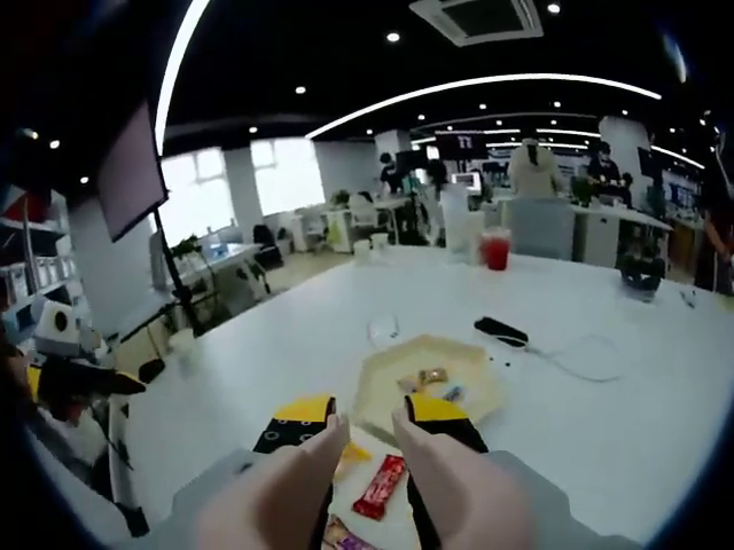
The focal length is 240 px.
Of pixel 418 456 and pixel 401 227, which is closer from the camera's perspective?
pixel 418 456

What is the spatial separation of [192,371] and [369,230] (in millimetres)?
3838

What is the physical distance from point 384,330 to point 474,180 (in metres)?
2.680

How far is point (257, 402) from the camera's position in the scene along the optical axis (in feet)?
1.144

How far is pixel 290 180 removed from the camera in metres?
4.983

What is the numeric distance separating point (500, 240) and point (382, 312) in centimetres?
42.2

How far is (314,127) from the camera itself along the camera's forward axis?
15.538 ft

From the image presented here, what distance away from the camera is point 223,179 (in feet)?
12.623

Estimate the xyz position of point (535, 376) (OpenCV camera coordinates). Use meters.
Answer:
(0.259, 0.147, 0.300)

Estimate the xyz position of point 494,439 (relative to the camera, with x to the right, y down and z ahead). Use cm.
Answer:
(15.4, 19.4, 22.8)

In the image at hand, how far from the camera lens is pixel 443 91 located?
344.2 cm

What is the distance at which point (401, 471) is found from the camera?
209 millimetres

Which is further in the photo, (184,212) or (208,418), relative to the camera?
(184,212)

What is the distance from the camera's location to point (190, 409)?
0.323m

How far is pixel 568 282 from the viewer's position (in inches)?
20.87

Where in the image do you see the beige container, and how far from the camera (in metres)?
[424,385], 0.337 metres

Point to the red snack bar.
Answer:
(381, 503)

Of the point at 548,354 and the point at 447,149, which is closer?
the point at 548,354

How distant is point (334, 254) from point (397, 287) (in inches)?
144.83
